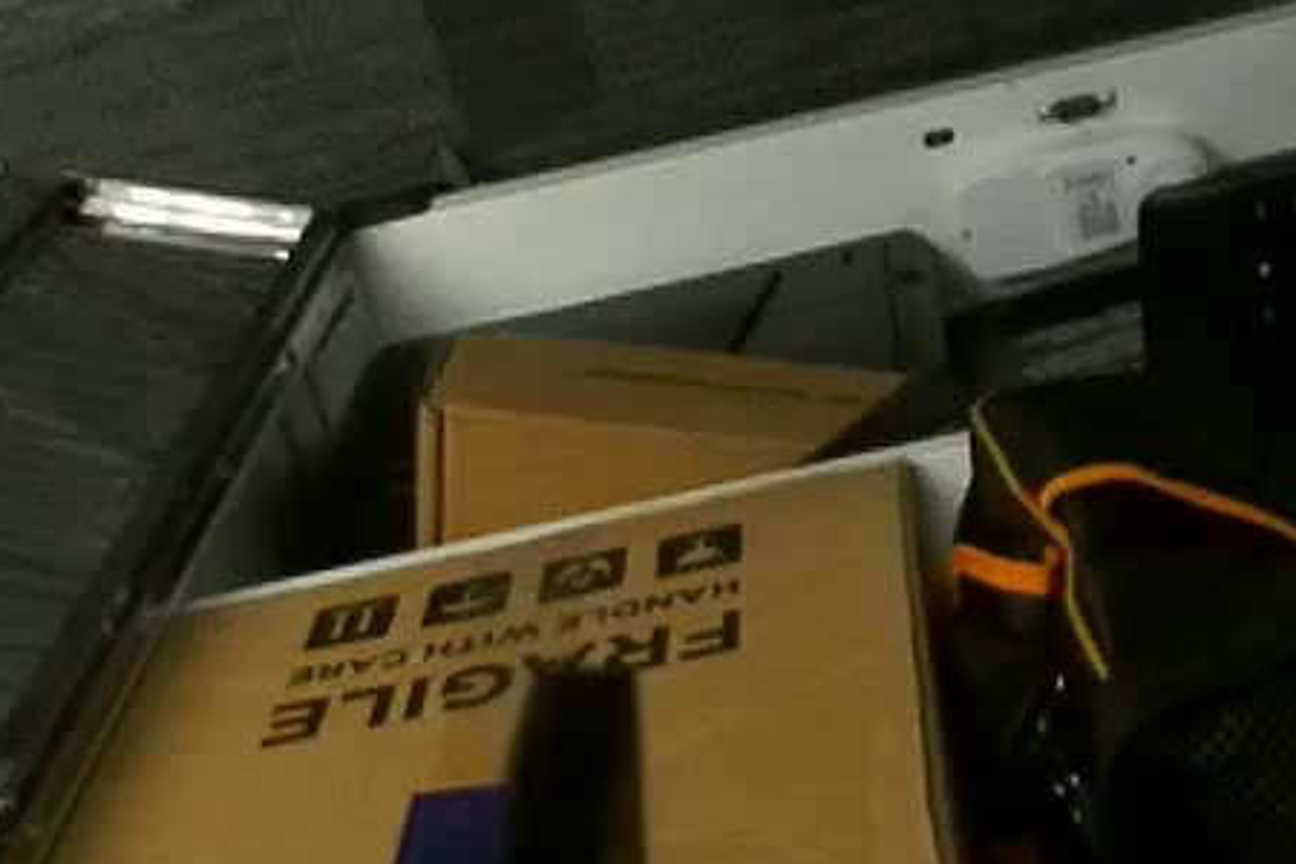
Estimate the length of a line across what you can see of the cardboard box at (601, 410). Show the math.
True size ≈ 19.5 cm
Opposite edges: (417, 449), (820, 366)
Apparent size = √((820 - 417)² + (449 - 366)²) = 411 px
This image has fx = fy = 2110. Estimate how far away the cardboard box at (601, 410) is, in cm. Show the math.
Depth = focal length · true size / apparent size = 2110 · 19.5 / 411 = 100.1 cm
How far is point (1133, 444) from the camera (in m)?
0.768
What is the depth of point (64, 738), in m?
0.775
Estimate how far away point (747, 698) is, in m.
0.734
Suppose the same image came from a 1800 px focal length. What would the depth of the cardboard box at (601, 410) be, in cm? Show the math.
Depth = focal length · true size / apparent size = 1800 · 19.5 / 411 = 85.4 cm
